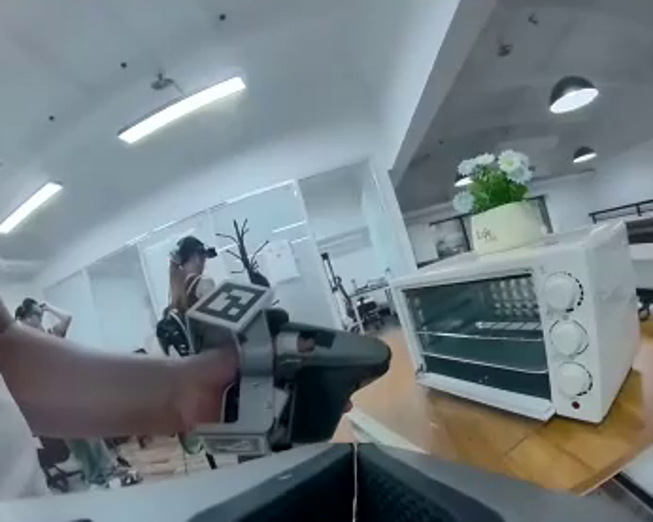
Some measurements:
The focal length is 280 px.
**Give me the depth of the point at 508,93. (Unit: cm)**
approximately 317 centimetres

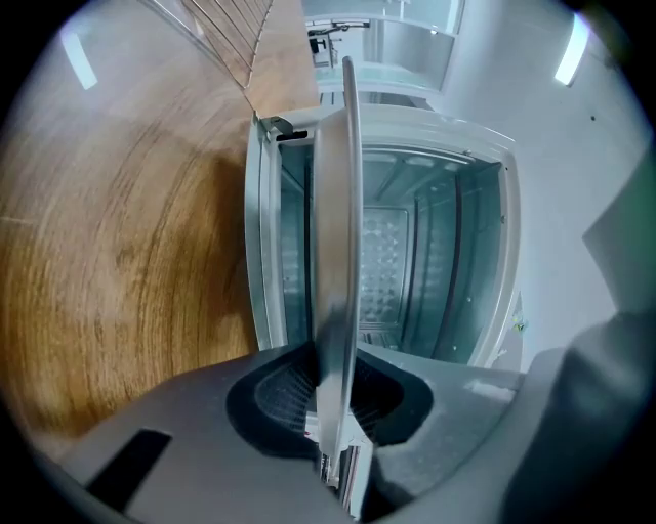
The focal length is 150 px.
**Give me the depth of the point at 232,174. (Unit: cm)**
approximately 10 centimetres

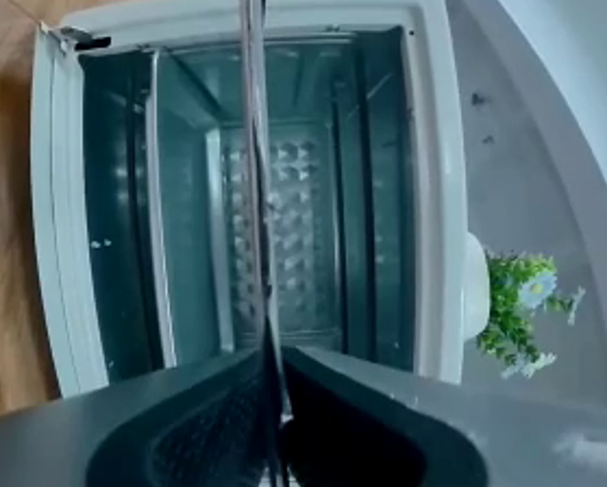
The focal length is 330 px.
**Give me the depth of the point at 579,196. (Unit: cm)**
approximately 116 centimetres

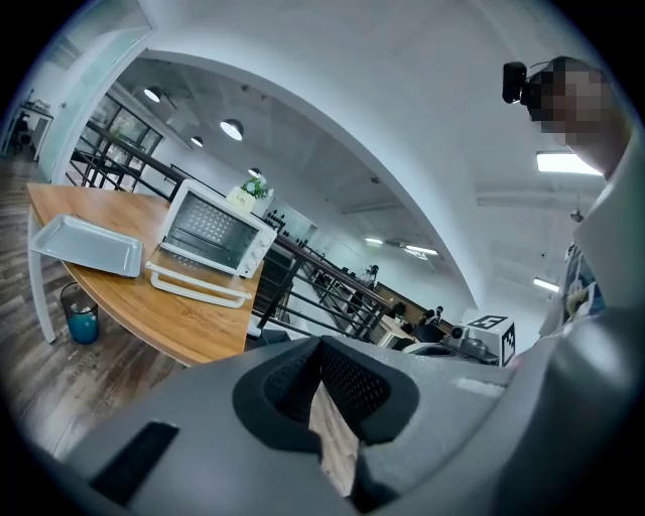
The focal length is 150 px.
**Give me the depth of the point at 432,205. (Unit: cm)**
approximately 170 centimetres

